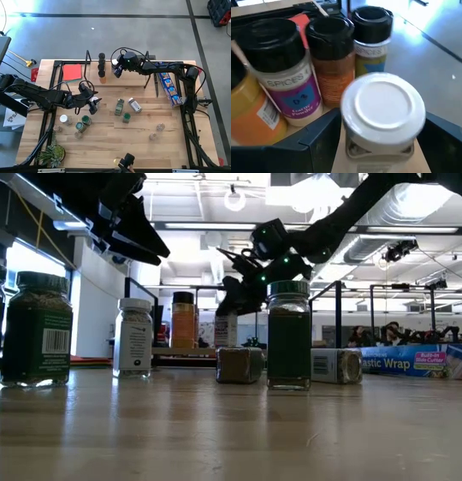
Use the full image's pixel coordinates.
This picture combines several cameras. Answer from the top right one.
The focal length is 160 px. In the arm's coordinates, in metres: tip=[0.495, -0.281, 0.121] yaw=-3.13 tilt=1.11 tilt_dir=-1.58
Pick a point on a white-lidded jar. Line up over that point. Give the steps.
White-lidded jar: at (382, 118)
Where the gripper would land: (378, 113)
Gap right in the picture ≈ -0.002 m
Gap up in the picture ≈ -0.020 m
Picture right, in the arm's axes = (cos(yaw), sin(yaw)) = (cos(-3.13), sin(-3.13)) = (-1.000, -0.012)
Picture up, in the arm's axes = (-sin(yaw), cos(yaw)) = (0.012, -1.000)
Move = gap right × picture right + gap up × picture up = -0.002 × (-1.000, -0.012) + (-0.020) × (0.012, -1.000) = (0.002, 0.020) m
Target = tip + move = (0.495, -0.281) + (0.002, 0.020) = (0.497, -0.261) m
Distance to move = √(0.002² + 0.020²) = 0.02010 m
Lined up to begin with (within 0.02 m)? 0.02010 ≥ 0.02, so no
